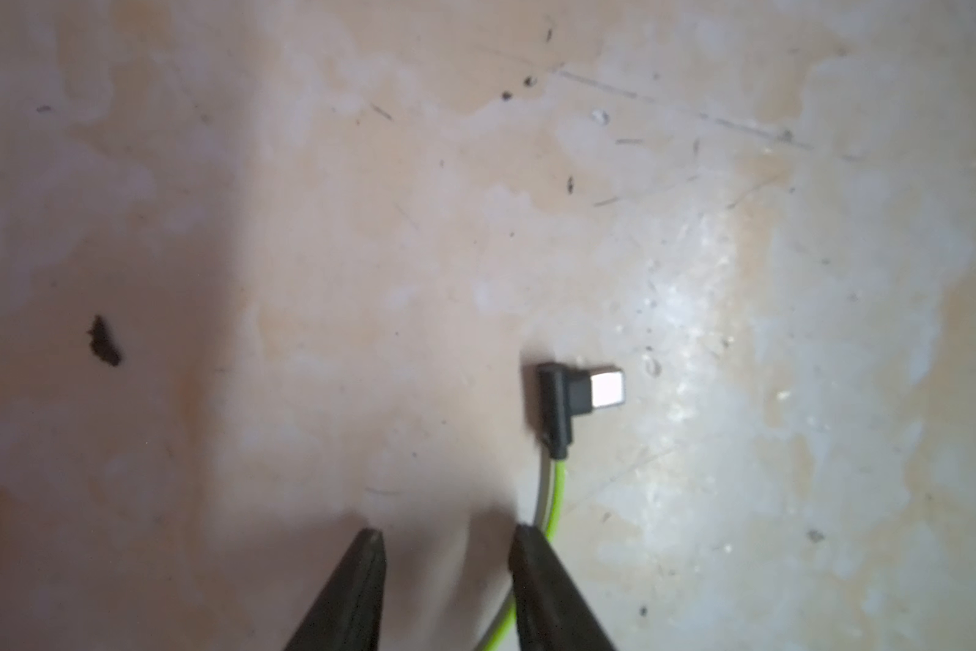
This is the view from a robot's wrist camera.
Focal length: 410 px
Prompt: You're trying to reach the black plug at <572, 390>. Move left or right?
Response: right

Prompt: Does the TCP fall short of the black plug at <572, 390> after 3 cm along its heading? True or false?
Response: false

